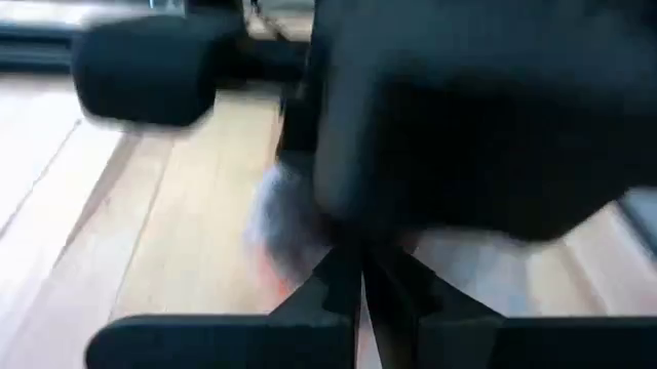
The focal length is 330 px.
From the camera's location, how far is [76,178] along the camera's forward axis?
0.268 metres

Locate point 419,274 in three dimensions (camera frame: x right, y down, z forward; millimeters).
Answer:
(20, 19, 74)

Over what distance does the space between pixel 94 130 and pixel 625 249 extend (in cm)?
46.2

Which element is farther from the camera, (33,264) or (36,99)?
(36,99)

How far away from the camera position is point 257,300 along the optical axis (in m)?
0.217

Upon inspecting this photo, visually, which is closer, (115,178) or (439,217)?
(439,217)

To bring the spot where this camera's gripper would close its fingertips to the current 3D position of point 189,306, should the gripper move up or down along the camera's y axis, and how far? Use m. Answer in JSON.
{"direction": "down", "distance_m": 0.056}

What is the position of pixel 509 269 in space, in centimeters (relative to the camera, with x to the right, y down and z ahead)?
(13.0, 5.8, 24.0)

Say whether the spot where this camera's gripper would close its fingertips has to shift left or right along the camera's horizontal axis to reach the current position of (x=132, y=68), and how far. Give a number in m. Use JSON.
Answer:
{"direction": "left", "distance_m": 0.064}

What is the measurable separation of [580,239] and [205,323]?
31.0 cm

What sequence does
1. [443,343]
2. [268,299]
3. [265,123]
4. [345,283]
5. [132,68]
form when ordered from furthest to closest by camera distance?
[265,123] > [268,299] > [132,68] > [345,283] > [443,343]

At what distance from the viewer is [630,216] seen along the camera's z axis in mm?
278

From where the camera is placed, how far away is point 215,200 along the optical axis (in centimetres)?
26.3

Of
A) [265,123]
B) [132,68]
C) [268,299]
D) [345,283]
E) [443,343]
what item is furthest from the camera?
[265,123]

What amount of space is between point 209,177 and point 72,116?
16.2 centimetres

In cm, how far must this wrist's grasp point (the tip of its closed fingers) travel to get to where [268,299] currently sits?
13.1

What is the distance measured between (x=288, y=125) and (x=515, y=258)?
8.20 inches

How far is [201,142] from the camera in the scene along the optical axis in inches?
11.84

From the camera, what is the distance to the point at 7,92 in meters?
0.329

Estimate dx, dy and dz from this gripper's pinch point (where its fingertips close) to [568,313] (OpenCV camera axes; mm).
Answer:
(149, 64, 111)

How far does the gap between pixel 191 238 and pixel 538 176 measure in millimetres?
233

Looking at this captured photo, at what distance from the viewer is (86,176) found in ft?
0.887

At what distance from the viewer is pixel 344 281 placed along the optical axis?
70 millimetres

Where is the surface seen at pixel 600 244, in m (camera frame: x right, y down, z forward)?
(0.212, 0.044, 0.259)

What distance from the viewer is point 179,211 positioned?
0.254m

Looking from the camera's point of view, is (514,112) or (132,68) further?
(132,68)

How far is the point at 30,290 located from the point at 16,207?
76 mm
